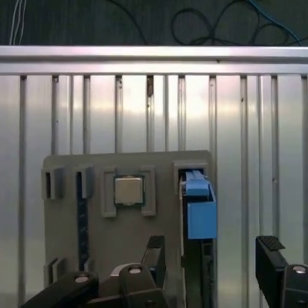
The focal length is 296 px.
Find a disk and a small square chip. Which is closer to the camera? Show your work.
Disk: at (198, 211), depth ≈ 21.3 cm
Small square chip: at (129, 190), depth ≈ 34.9 cm
Depths: 21.3 < 34.9
Closer to the camera: disk
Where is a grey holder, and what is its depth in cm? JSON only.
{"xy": [103, 248], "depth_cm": 35.8}
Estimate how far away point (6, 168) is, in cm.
36.5
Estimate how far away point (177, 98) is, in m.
0.38
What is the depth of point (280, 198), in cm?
37.6
